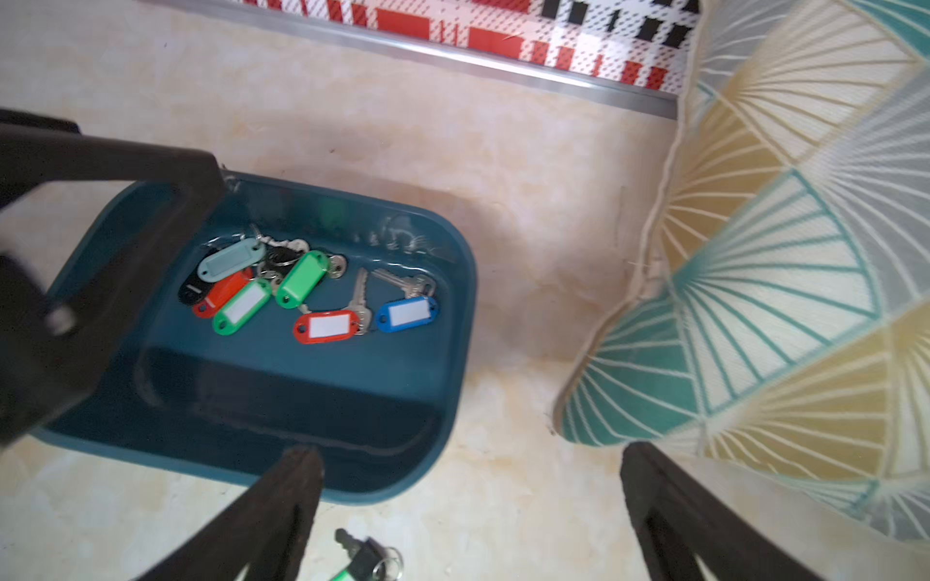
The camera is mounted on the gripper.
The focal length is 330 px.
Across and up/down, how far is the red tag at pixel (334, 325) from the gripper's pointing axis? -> 10.5 centimetres to the left, 5.0 centimetres down
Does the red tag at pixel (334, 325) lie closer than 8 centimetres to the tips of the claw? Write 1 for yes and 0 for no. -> 0
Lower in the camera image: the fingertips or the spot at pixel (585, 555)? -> the spot at pixel (585, 555)
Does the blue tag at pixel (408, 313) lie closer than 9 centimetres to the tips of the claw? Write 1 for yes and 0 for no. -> 0
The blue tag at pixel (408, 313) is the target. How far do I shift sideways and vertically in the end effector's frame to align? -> 4.9 centimetres to the left, 4.5 centimetres down
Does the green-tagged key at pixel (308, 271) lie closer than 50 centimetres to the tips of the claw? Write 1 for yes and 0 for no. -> 1
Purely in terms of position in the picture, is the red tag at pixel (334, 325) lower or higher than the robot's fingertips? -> higher
